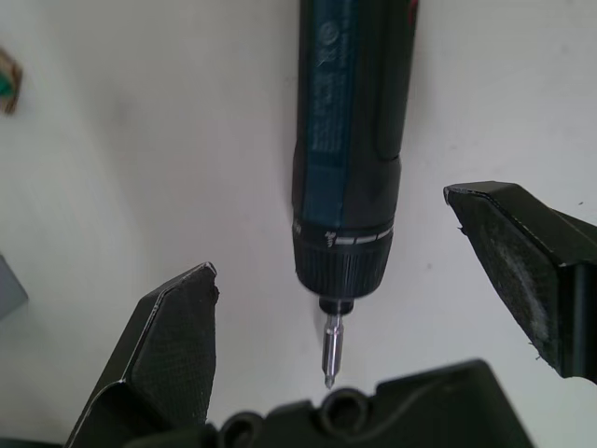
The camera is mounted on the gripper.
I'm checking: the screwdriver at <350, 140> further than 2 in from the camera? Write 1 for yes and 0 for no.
1
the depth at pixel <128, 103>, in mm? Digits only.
158
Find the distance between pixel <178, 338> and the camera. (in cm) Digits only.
7.9
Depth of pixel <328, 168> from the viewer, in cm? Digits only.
12.2
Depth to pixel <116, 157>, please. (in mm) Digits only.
170
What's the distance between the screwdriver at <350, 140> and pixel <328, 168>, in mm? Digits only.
12
